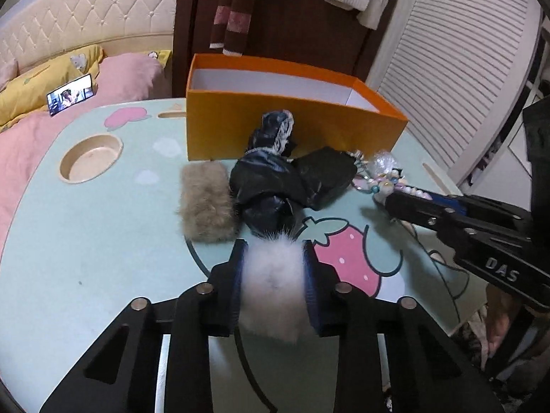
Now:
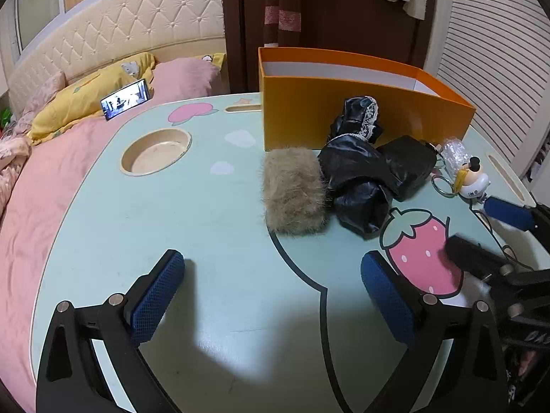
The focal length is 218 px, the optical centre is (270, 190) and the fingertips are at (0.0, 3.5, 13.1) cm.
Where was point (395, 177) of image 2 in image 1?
[309, 188]
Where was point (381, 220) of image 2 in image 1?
[290, 230]
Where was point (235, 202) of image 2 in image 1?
[157, 212]
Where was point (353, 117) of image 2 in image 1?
[268, 132]
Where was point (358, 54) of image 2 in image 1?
[295, 63]
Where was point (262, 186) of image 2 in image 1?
[178, 199]
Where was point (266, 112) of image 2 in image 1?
[189, 124]
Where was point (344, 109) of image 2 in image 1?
[261, 123]
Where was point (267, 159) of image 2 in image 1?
[181, 174]
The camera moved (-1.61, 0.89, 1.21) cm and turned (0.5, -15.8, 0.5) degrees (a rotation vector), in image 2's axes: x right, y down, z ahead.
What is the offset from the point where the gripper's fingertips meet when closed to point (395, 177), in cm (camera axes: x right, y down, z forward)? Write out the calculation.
In image 1: (309, 188)
Lens distortion: too large to triangulate
Depth ≈ 13.6 cm
Right of the camera ≈ 8.8 cm
Down from the camera ≈ -1.0 cm
Offset = (right, down, depth) − fingertips = (8.8, -1.0, 13.6) − (0.0, 3.5, 13.1) = (8.8, -4.5, 0.5) cm
If I closed now, would that point be between the fingertips? no
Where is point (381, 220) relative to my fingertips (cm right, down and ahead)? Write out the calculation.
In image 1: (290, 230)
Lens distortion: too large to triangulate
Depth ≈ 11.4 cm
Right of the camera ≈ 6.4 cm
Down from the camera ≈ 1.7 cm
Offset = (right, down, depth) − fingertips = (6.4, 1.7, 11.4) − (0.0, 3.5, 13.1) = (6.4, -1.8, -1.7) cm
If I closed now, would that point be between the fingertips? no
